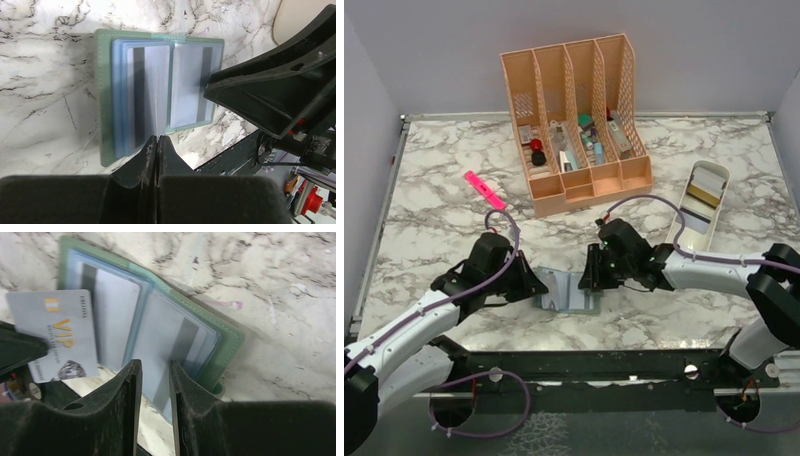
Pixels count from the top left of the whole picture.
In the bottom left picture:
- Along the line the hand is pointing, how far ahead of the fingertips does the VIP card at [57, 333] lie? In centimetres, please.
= 2.8
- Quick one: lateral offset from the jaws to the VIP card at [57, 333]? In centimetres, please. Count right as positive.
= -7.6
